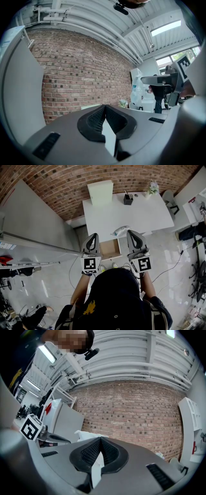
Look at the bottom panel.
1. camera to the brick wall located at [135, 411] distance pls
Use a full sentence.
Relative to the camera, the brick wall located at [135, 411] sits at a depth of 0.765 metres.
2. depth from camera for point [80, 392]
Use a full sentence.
Point [80, 392] lies at roughly 1.431 metres from the camera.
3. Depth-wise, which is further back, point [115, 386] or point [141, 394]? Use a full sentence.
Ranking point [115, 386] and point [141, 394] by depth, the farther comes out as point [115, 386].
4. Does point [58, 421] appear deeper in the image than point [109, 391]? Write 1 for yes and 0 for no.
0
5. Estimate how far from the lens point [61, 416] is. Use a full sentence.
Point [61, 416] is at a depth of 0.493 metres.
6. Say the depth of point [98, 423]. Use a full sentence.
Point [98, 423] sits 0.868 metres from the camera.
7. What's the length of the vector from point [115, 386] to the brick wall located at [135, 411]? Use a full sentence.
The distance separating point [115, 386] and the brick wall located at [135, 411] is roughly 0.747 metres.
